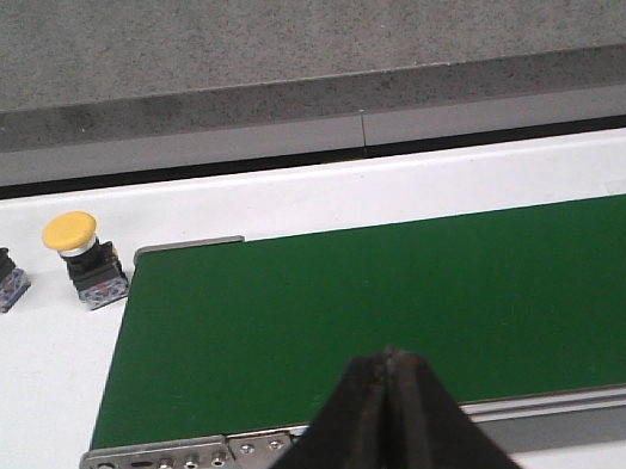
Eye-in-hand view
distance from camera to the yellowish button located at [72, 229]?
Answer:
43.4 centimetres
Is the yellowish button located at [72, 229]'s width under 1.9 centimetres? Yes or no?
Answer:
No
